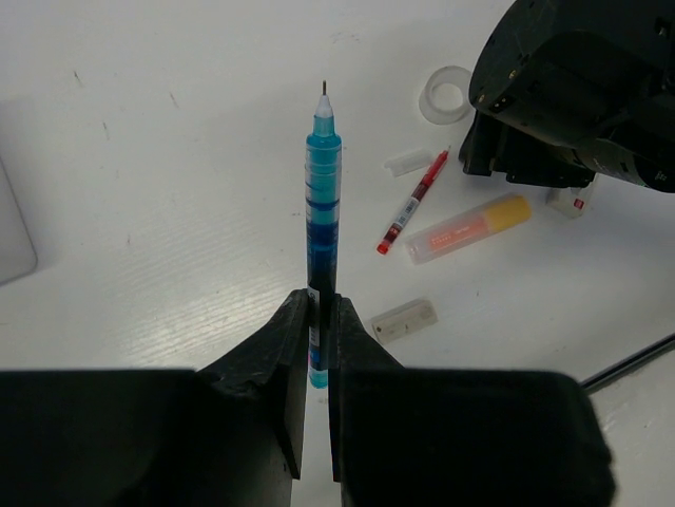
Question: Before I do anything, I need to know how wide the orange highlighter is.
Answer: About 26 mm across.

Question: How long would the orange highlighter be if I held it up to a ruler?
Answer: It's about 118 mm long.

Question: Of the white eraser @ x=416, y=316 and the blue pen, which has the smaller depth?
Answer: I'd say the blue pen.

Question: How long would a straight line from the white eraser @ x=416, y=316 to the orange highlighter @ x=500, y=216 be?
Answer: roughly 118 mm

Question: For this image, determine the depth of the orange highlighter.
Answer: The orange highlighter sits about 368 mm away.

